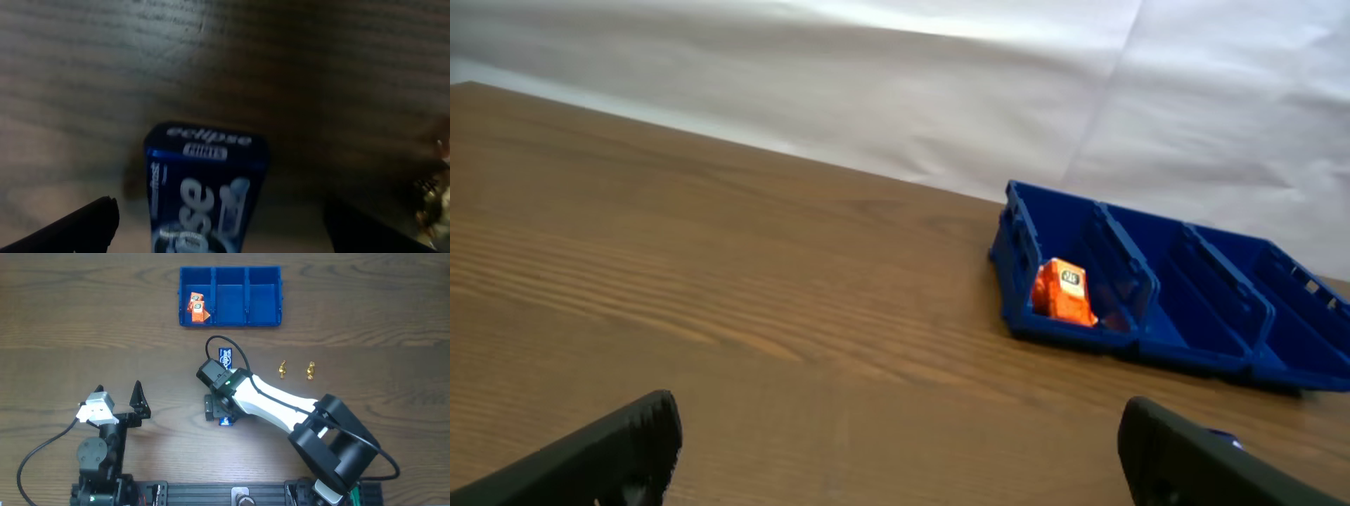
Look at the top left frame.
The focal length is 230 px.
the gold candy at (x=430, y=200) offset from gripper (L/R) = 8 cm to the right.
